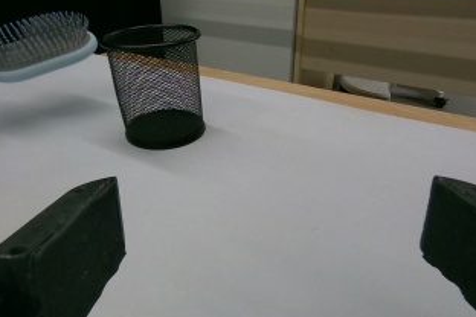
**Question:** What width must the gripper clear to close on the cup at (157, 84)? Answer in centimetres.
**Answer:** 7.6 cm

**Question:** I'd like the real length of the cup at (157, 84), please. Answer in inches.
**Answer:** 5.0 in

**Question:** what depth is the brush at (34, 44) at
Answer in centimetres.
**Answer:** 33.9 cm

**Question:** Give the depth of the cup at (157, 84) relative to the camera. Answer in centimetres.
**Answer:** 28.7 cm

